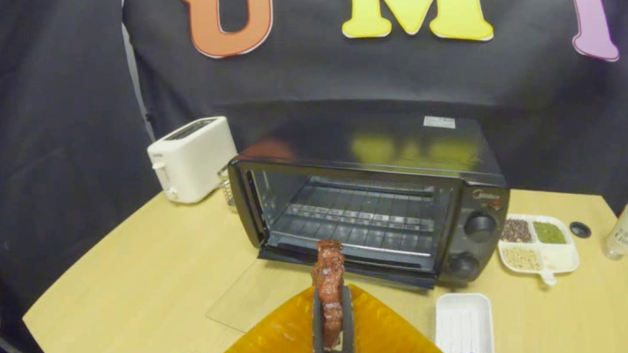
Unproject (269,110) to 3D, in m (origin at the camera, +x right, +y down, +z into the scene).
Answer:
(-0.121, -0.205, 0.740)

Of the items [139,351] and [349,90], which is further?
[349,90]

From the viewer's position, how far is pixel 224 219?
56.3 centimetres

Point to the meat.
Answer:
[328,279]

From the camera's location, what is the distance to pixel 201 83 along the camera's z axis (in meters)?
0.763

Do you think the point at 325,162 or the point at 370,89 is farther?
the point at 370,89

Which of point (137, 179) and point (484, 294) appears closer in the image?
point (484, 294)

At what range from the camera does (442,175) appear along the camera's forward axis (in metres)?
0.265

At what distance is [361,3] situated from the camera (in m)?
0.531

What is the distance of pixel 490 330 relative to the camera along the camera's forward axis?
0.214 meters

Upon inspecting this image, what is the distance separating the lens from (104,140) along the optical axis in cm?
74.3

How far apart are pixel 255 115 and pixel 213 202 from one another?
302 mm

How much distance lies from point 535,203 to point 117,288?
861 millimetres

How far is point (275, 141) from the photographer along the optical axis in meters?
0.394

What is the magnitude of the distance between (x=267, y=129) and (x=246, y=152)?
417mm

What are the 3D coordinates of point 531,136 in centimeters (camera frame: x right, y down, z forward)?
(52.7, -11.5, 52.9)

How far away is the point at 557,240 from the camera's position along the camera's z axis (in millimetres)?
336

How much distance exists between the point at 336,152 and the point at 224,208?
0.367 meters

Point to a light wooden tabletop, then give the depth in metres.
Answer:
(151,287), 0.388 metres
